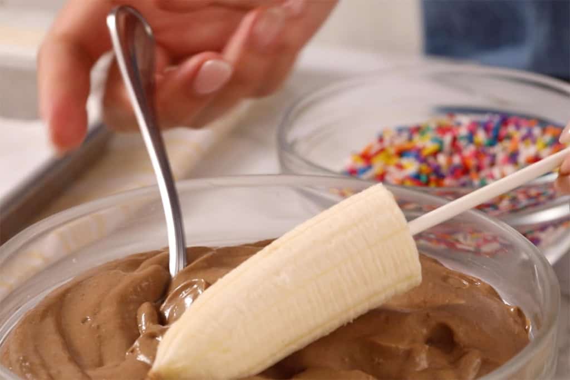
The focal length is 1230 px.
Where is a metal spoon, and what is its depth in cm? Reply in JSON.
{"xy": [145, 113], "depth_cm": 49.2}
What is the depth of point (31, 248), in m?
0.431
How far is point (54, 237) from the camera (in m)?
0.439
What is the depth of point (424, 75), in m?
0.645
